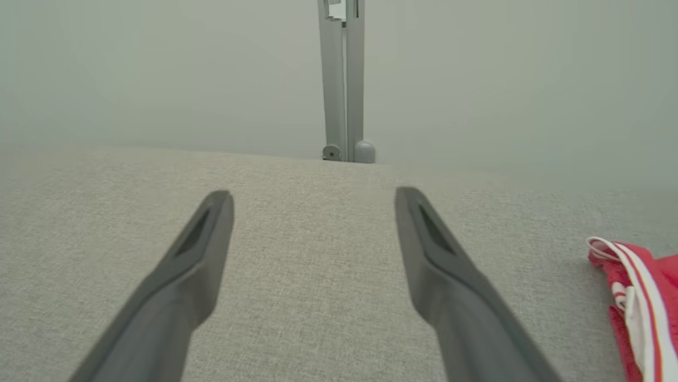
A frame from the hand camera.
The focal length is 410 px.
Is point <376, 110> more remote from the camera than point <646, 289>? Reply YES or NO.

YES

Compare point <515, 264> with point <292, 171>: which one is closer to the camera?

Point <515, 264> is nearer.

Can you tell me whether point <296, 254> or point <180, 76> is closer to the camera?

Point <296, 254>, it seems.

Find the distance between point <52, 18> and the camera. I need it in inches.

Point <52, 18> sits about 30.2 inches away.

